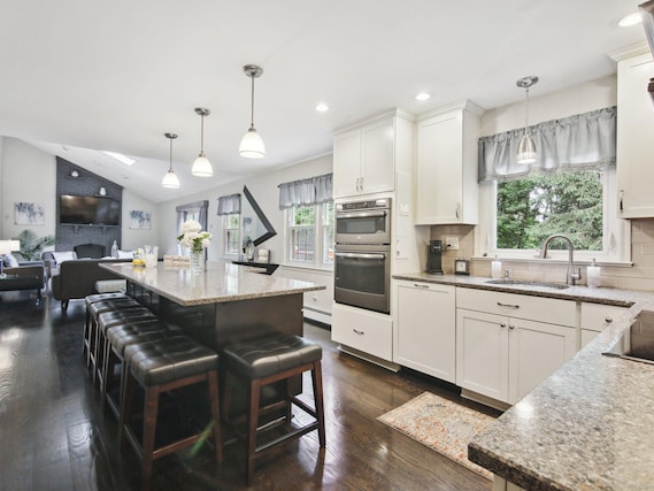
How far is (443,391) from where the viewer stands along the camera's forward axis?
2631 millimetres

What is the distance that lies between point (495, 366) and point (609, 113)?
1.91m

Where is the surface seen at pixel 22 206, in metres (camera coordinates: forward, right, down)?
(8.62, -7.67, -0.99)

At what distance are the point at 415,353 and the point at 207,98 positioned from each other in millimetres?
2758

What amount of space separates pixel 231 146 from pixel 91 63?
2031 millimetres

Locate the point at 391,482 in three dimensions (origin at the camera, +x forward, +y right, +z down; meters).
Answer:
(1.66, 0.32, 1.16)

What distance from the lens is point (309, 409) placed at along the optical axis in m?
1.99

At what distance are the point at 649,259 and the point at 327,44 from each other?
2.46m

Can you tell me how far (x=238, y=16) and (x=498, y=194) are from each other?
2.43 metres

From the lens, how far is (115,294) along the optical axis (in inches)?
127

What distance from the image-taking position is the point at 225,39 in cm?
203

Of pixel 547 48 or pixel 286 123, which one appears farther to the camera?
pixel 286 123

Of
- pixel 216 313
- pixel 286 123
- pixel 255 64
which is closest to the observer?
pixel 216 313

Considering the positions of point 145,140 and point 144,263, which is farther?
point 145,140

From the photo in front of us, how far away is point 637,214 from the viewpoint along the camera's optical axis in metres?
2.00

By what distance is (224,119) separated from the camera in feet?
10.9

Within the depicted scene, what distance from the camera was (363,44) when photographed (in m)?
2.04

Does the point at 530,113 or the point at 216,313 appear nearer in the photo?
the point at 216,313

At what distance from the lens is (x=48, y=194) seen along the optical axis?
9055mm

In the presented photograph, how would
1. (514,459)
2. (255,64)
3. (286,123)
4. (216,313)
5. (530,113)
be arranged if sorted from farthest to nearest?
(286,123) > (530,113) > (255,64) > (216,313) > (514,459)

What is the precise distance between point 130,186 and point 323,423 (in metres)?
10.6

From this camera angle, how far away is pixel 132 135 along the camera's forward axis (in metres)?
3.86

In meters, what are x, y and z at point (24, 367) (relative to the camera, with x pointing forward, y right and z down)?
(3.04, -2.68, 1.08)
